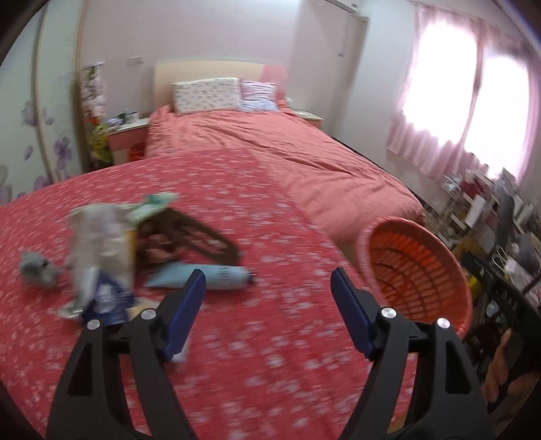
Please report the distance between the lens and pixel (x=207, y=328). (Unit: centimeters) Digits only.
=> 16.8
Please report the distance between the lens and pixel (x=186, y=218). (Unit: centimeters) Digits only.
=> 21.2
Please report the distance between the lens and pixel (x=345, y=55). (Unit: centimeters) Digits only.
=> 212.0
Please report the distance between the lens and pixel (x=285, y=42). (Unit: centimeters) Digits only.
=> 177.1
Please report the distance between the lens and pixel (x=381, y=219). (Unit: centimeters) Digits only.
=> 35.3
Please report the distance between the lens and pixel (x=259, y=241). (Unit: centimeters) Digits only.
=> 26.3
